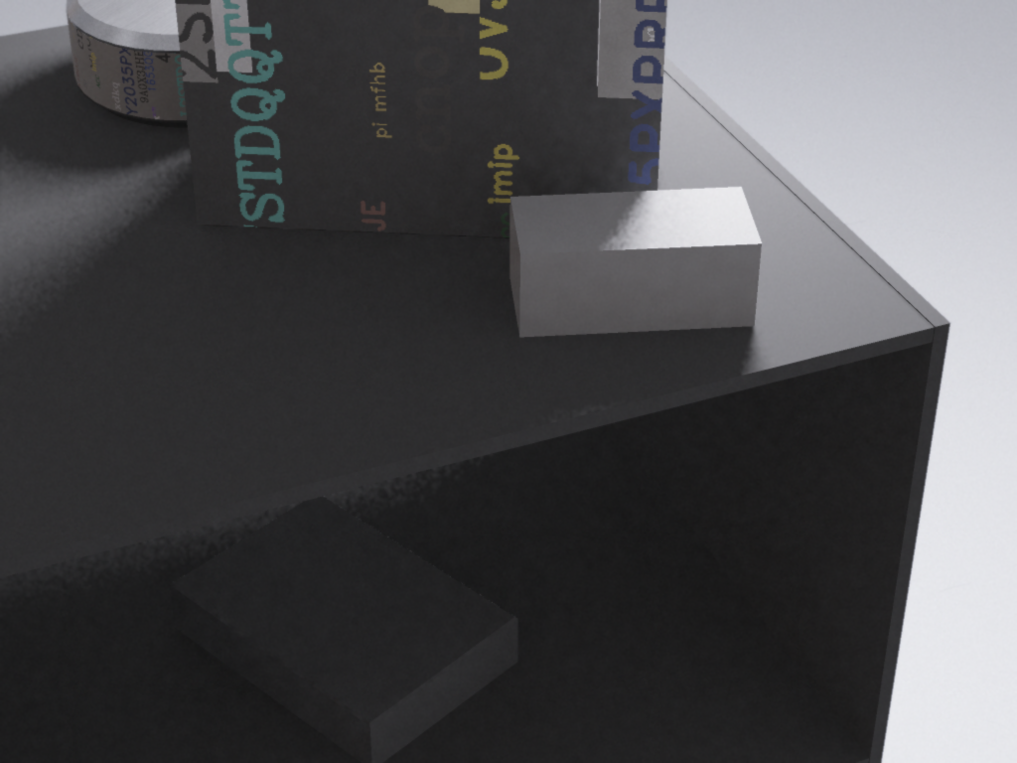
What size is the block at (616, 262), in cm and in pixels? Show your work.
Real size ≈ 7.2 cm
Edge pixels: (510, 267), (760, 256)
Size in pixels = √((760 − 510)² + (267 − 256)²) = 250 px
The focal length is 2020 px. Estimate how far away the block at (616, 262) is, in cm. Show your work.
Depth = focal length × real size / size in pixels = 2020 × 7.2 / 250 = 58.2 cm
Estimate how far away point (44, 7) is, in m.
2.033
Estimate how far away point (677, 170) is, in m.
0.668
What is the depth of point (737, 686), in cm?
72.6
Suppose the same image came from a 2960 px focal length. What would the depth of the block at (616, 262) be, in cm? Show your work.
Depth = focal length × real size / size in pixels = 2960 × 7.2 / 250 = 85.2 cm
